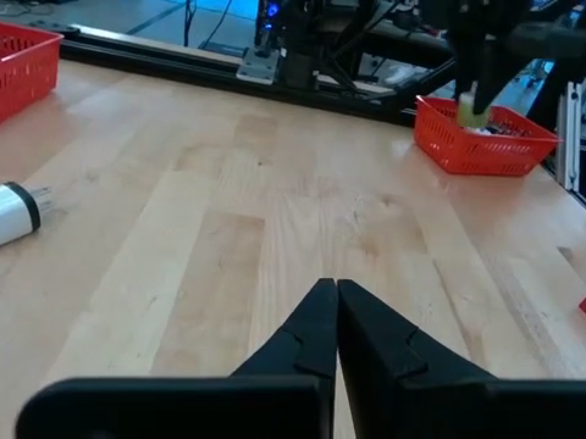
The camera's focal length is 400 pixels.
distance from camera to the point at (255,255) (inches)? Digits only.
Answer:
11.2
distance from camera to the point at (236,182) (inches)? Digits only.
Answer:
14.2
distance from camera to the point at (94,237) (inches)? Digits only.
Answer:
10.6
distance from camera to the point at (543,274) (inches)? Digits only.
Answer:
13.1
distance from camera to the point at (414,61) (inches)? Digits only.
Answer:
34.1
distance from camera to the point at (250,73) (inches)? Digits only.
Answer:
22.1
